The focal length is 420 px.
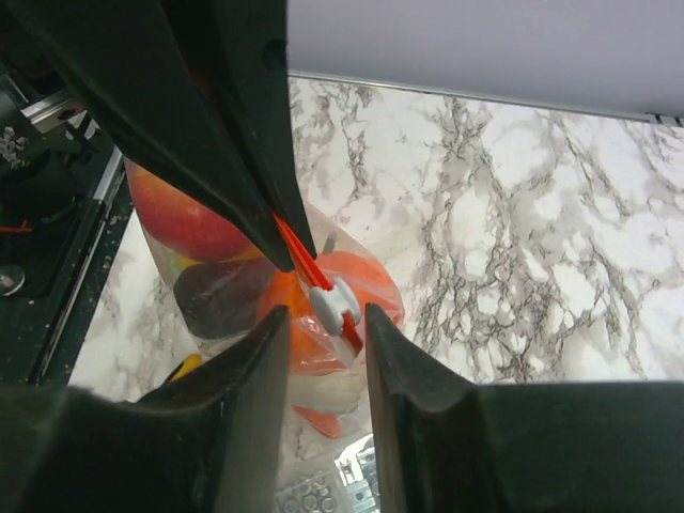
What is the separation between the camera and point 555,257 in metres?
0.44

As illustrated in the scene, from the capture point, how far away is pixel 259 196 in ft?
0.43

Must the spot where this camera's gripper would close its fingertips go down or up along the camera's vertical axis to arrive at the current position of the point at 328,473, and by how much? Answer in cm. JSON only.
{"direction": "down", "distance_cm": 14.5}

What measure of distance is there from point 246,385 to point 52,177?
0.40 m

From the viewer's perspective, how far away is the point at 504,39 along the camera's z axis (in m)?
0.53

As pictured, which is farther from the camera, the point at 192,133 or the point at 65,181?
the point at 65,181

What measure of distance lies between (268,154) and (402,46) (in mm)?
504

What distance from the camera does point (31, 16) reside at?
6.7 centimetres

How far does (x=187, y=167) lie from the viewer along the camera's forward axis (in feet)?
0.36

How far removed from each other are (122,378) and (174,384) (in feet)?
1.02

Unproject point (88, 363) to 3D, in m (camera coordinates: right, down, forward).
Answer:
(-0.213, 0.087, 0.345)

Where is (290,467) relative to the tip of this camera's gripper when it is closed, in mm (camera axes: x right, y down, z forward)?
(-36, 141, 172)

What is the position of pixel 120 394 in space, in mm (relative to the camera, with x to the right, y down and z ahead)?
(-181, 110, 336)

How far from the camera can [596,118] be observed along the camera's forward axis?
0.56m

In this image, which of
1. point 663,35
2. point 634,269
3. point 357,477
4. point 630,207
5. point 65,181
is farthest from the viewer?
point 663,35

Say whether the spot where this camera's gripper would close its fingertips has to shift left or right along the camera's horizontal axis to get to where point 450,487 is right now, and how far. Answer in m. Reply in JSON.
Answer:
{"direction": "right", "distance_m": 0.016}

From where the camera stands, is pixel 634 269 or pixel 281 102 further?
pixel 634 269

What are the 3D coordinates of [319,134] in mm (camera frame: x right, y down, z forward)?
(-30, -147, 495)

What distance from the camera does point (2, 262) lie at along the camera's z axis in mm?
375

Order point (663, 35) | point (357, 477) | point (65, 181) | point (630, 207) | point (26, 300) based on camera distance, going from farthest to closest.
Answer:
point (663, 35), point (630, 207), point (65, 181), point (26, 300), point (357, 477)

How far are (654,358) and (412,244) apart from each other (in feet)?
0.84

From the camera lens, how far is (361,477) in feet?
1.04

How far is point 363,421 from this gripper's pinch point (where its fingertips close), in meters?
0.23

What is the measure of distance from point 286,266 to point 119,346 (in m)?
0.27

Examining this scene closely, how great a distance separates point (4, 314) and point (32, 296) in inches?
0.96

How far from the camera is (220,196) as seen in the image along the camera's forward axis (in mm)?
121
